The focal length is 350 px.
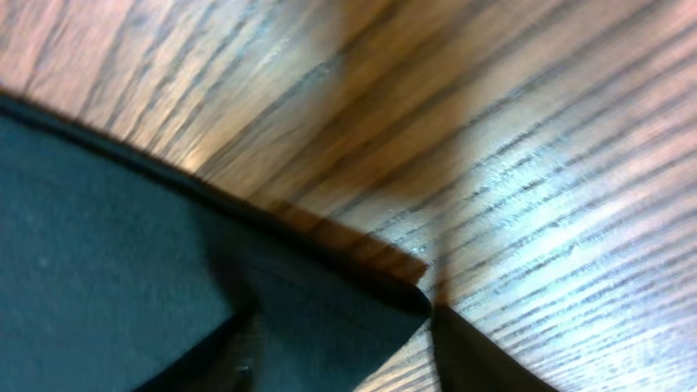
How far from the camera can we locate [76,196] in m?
0.08

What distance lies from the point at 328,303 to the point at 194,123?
0.06m

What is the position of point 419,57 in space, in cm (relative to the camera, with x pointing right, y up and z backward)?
(1.3, 2.5, -6.3)

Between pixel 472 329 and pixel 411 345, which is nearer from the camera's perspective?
pixel 472 329

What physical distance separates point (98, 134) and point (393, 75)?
0.212 ft

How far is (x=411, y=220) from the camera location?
81mm

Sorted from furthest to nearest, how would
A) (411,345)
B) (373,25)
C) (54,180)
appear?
(411,345)
(54,180)
(373,25)

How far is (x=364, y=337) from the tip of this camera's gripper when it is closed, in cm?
0.8

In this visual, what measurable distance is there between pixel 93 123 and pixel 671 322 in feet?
0.48

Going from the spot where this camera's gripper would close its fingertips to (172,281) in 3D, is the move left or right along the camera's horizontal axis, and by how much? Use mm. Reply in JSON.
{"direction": "left", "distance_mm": 47}

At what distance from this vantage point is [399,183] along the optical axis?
76 mm

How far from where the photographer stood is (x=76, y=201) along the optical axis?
0.278 ft

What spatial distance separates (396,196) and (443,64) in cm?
2.9

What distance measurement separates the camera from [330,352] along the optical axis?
0.10 metres

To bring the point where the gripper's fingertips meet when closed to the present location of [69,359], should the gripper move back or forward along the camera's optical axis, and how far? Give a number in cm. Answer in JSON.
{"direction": "forward", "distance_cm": 2.4}

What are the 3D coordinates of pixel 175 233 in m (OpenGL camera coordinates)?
(-0.042, -0.010, -0.086)

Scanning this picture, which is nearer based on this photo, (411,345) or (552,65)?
(552,65)

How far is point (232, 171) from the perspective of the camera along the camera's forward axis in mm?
78

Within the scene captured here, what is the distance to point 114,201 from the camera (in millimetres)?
83

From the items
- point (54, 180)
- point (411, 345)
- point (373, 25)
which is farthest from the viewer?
point (411, 345)

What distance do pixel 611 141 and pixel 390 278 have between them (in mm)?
56

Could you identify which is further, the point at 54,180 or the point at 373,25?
the point at 54,180

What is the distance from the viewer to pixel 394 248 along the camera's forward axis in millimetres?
85

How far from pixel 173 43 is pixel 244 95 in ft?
0.05

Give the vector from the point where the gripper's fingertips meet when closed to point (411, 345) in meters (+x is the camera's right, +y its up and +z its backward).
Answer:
(0.019, -0.009, -0.008)

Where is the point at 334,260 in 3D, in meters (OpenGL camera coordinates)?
(-0.003, -0.016, -0.088)

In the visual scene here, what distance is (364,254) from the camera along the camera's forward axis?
8.7cm
